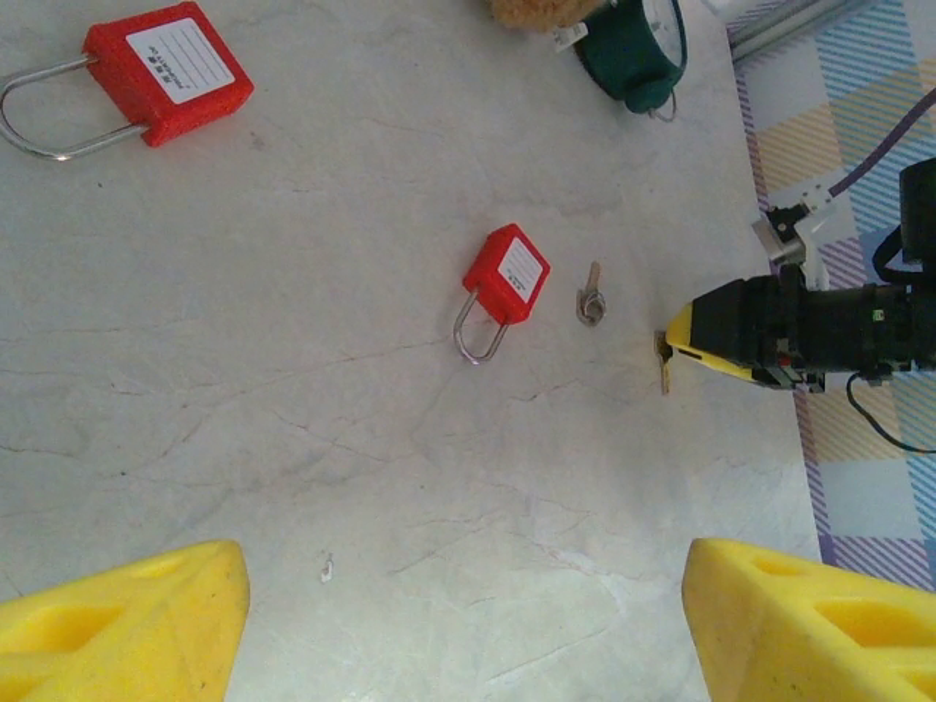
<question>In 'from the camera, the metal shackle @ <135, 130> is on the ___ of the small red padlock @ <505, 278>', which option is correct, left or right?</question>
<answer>Left</answer>
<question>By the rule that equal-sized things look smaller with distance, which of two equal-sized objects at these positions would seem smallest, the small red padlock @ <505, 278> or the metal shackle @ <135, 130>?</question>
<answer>The small red padlock</answer>
